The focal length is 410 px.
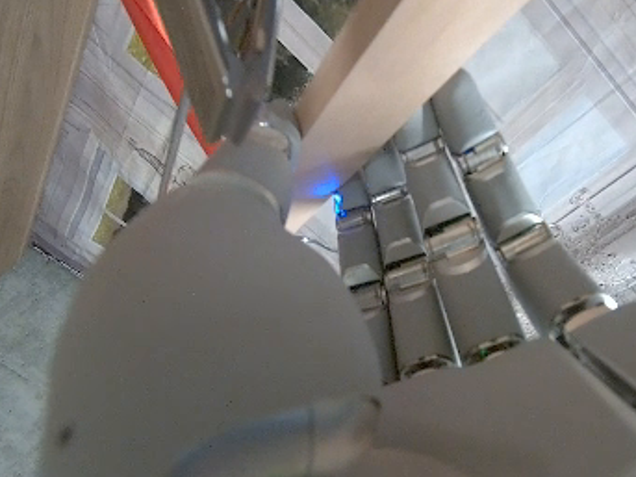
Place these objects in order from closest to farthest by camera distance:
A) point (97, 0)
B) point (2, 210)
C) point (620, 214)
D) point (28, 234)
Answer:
point (620, 214)
point (97, 0)
point (2, 210)
point (28, 234)

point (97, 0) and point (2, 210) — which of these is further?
point (2, 210)

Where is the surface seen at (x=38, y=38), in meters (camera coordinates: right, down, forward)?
(-0.317, -0.208, 0.518)

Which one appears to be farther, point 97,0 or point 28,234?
point 28,234

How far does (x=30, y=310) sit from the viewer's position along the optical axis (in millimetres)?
847

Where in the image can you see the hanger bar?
[434,15]

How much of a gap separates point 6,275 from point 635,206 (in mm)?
1070

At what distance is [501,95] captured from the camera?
46.9 cm

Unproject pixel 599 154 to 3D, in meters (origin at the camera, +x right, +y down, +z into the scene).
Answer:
(0.331, -0.089, 0.468)

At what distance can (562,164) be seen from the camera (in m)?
0.484

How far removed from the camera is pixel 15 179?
67.1 centimetres

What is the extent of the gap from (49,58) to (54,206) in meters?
0.315

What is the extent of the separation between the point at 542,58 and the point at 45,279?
957 mm

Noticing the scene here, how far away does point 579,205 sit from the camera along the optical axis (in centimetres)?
50.3

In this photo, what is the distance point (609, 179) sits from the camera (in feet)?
1.564

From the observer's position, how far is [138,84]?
615 millimetres

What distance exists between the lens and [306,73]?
20.91 inches

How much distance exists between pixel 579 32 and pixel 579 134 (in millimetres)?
100
